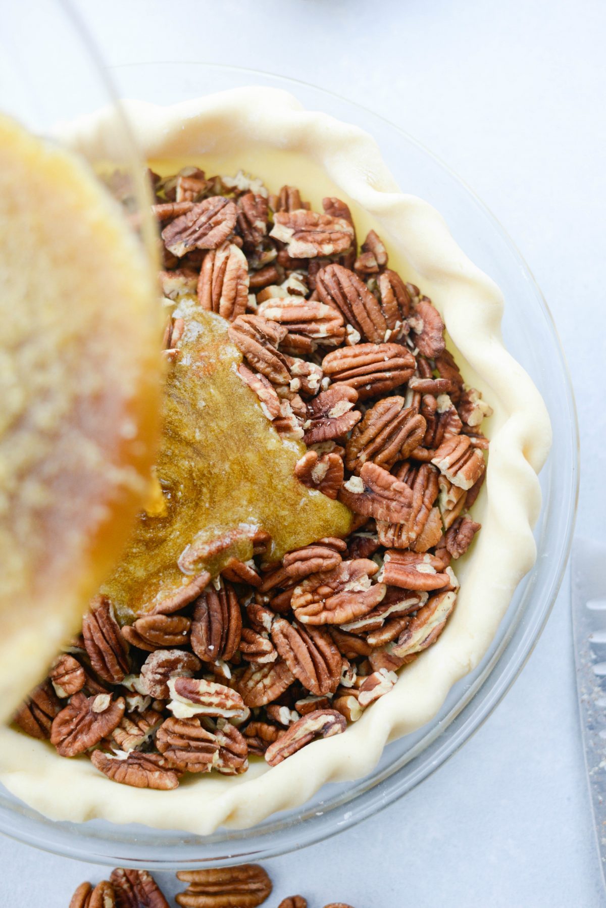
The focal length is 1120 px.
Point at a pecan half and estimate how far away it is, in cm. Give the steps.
Pixel: (370, 367)
Endpoints: (321, 367), (413, 367)
Size in pixels = 413 - 321 = 92 px
True size ≈ 3.0 cm
Distance from the camera = focal length × true size / size in pixels = 1120 × 3.0 / 92 = 36.5 cm
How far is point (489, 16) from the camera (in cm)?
44.2
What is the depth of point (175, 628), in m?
0.352
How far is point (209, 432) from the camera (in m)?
0.363
